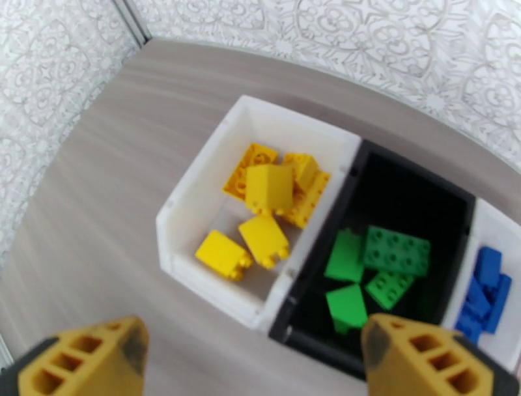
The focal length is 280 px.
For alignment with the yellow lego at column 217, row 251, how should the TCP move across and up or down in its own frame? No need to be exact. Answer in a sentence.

The alignment correction needed for the yellow lego at column 217, row 251 in the gripper's own frame is 4cm left and 7cm down.

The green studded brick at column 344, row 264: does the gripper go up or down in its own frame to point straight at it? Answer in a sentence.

For pointing at the green studded brick at column 344, row 264, the required vertical shift in gripper coordinates is down.

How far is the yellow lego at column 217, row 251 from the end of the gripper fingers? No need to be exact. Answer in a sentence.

The Euclidean distance from the gripper fingertips to the yellow lego at column 217, row 251 is 16cm.

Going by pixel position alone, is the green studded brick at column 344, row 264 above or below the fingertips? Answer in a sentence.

The green studded brick at column 344, row 264 appears above the fingertips in the photo.

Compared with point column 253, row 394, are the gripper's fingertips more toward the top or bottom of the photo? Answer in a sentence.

The gripper's fingertips are closer to the top edge than point column 253, row 394.

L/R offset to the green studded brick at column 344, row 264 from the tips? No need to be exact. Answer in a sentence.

Taken left-right from the claw, the green studded brick at column 344, row 264 is located 7cm right.

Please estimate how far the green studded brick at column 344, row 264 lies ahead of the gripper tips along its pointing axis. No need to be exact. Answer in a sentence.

Along the gripper's pointing direction, the green studded brick at column 344, row 264 lies ahead of the fingertips by 11cm.

